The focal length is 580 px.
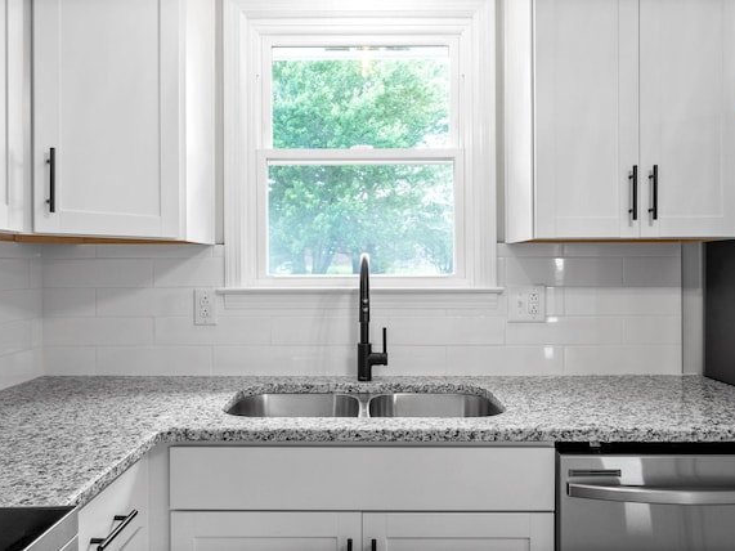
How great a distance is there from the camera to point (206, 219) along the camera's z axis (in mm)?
2013

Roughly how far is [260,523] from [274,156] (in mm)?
1273

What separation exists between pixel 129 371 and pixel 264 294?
0.57 meters

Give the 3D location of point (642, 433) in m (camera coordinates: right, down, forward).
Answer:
(0.66, 0.38, 1.40)

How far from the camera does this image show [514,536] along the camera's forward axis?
56.3 inches

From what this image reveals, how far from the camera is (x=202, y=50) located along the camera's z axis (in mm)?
1975

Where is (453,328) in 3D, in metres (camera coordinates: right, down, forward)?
(0.31, 0.19, 2.10)

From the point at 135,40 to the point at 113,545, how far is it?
1345 millimetres

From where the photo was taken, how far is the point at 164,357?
209cm

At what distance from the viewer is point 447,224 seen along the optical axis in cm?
217

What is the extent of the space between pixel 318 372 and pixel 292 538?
74cm

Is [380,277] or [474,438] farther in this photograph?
[380,277]

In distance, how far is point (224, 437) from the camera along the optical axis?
1407mm

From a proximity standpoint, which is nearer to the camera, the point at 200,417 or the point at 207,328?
the point at 200,417

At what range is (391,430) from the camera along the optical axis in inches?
55.3

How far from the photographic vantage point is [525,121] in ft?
6.08

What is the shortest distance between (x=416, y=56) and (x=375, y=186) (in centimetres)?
51

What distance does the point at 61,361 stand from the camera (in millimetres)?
2089

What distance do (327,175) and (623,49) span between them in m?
1.06

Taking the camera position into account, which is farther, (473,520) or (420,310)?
(420,310)

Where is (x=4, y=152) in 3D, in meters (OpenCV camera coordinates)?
(-0.87, -0.29, 1.38)
